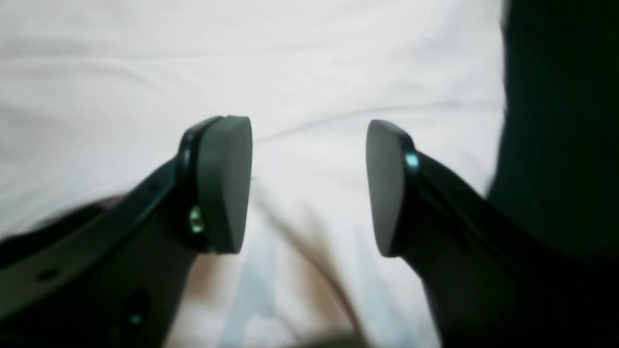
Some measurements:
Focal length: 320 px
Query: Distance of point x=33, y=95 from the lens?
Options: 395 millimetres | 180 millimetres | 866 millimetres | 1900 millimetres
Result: 180 millimetres
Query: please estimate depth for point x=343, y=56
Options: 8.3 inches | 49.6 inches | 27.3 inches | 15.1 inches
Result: 8.3 inches
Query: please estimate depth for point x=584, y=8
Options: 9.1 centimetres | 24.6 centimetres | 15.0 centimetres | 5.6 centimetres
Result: 24.6 centimetres
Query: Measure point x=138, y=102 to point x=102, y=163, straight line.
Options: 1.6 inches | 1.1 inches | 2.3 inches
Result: 1.6 inches
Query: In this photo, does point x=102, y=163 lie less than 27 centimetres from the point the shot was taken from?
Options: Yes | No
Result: Yes
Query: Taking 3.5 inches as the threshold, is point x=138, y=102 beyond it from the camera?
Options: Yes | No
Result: Yes
